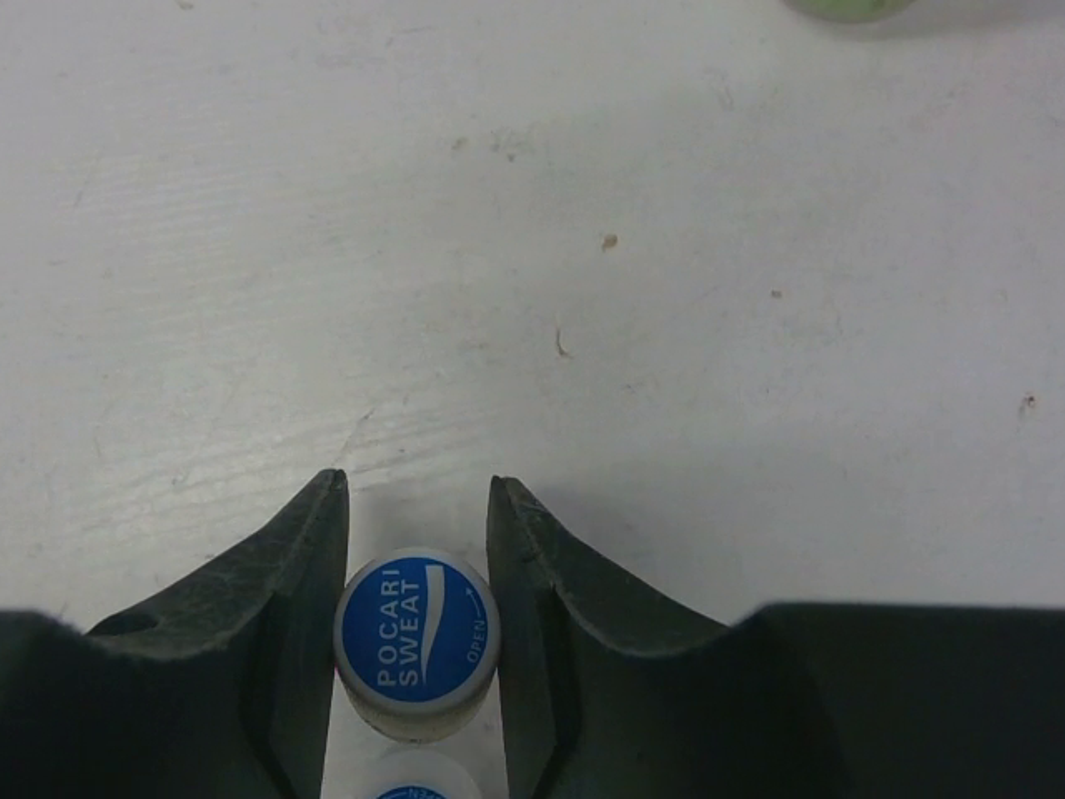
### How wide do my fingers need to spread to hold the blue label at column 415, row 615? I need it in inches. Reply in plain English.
The real-world width of the blue label at column 415, row 615 is close to 0.9 in.

